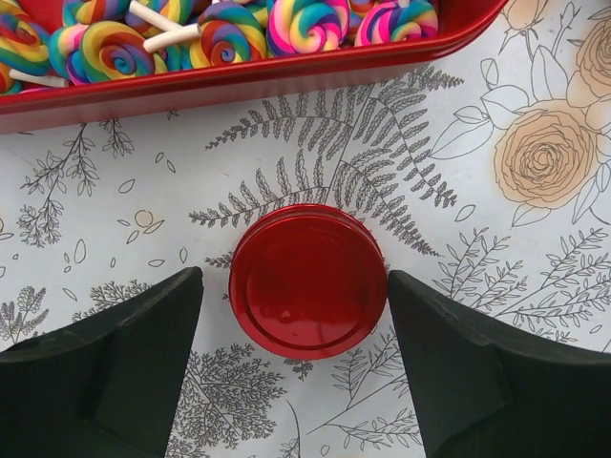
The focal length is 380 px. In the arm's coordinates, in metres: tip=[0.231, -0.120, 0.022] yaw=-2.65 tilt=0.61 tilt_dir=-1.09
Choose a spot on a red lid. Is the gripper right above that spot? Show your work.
Red lid: at (308, 276)
Going straight down, the gripper lands at: (294, 277)
Error right in the image ≈ 0.005 m
Error up in the image ≈ 0.005 m
Image right, in the arm's axes = (cos(yaw), sin(yaw)) = (cos(-2.65), sin(-2.65)) = (-0.882, -0.472)
Image up, in the arm's axes = (-sin(yaw), cos(yaw)) = (0.472, -0.882)
Move = error right × image right + error up × image up = 0.005 × (-0.882, -0.472) + 0.005 × (0.472, -0.882) = (-0.002, -0.007) m
New position = tip + move = (0.231, -0.120) + (-0.002, -0.007) = (0.229, -0.127) m
Length of the move = √((-0.002)² + (-0.007)²) = 0.007 m
Lined up (within 0.02 m)? 0.007 < 0.02, so yes
